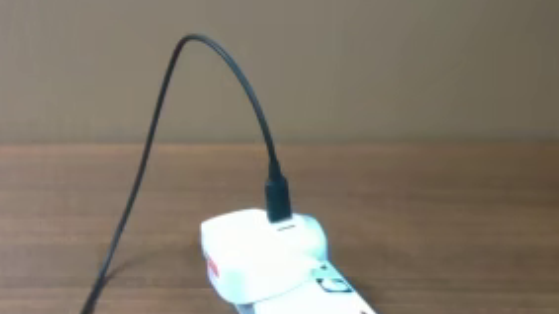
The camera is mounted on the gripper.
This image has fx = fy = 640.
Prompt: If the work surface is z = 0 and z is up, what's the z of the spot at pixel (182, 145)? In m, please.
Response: 0.000 meters.

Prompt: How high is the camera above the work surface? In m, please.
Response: 0.260 meters.

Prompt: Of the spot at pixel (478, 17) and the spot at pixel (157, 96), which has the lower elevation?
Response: The spot at pixel (157, 96).

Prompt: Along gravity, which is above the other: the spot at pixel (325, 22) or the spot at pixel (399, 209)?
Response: The spot at pixel (325, 22).

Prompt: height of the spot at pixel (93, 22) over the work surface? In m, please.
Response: 0.120 meters.

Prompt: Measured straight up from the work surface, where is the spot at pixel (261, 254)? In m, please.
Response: 0.056 meters.

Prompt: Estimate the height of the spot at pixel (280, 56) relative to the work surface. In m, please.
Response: 0.087 meters.

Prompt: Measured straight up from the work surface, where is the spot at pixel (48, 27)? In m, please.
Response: 0.115 meters.

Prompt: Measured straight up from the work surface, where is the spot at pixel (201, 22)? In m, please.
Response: 0.121 meters.

